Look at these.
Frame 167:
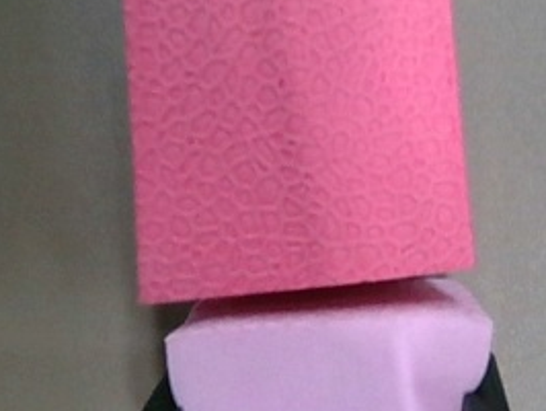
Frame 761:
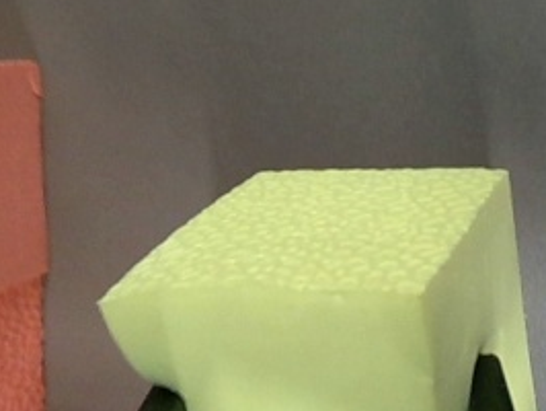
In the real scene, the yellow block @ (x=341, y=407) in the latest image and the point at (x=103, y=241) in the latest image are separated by 0.132 m, point to point.
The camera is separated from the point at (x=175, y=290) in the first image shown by 0.146 m.
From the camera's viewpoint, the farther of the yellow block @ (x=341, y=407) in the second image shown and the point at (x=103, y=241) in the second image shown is the point at (x=103, y=241) in the second image shown.
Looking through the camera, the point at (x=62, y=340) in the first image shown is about 0.210 m away.
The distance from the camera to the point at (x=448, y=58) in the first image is 0.139 m.
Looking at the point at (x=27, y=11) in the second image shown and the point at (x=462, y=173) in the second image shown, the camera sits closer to the point at (x=462, y=173) in the second image shown.
